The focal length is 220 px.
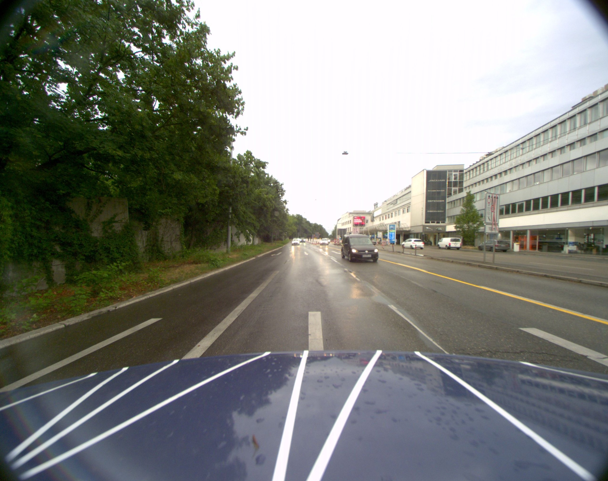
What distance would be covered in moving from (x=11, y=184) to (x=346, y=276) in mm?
10886

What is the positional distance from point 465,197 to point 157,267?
154 ft

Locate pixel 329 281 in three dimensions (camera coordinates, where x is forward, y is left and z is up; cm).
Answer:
(826, -99, -158)

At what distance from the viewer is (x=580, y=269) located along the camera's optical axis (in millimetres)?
11244

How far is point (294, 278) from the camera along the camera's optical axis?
30.5 feet

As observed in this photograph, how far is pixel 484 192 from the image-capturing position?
4120cm

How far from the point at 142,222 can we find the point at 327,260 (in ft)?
36.9

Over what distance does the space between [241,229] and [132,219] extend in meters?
13.2

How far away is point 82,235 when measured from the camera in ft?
25.4

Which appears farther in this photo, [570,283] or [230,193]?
[230,193]

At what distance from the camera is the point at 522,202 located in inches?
1327

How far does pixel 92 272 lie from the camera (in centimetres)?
795

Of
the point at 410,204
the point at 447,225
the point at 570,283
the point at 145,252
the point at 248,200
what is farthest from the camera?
the point at 410,204

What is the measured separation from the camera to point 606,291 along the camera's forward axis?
19.7ft

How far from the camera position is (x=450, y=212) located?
51.4m

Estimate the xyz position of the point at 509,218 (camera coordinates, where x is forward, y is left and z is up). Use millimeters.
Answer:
(33019, -31776, 3340)

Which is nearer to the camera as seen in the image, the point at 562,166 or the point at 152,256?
the point at 152,256

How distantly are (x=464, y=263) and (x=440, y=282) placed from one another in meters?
5.77

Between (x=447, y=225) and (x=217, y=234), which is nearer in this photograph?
(x=217, y=234)

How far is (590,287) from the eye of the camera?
639 centimetres

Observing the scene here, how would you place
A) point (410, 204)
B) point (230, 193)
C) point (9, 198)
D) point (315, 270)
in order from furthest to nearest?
point (410, 204) > point (230, 193) > point (315, 270) > point (9, 198)

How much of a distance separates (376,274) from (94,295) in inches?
382

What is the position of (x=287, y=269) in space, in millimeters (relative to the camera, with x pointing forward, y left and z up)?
(12053, 897, -1597)
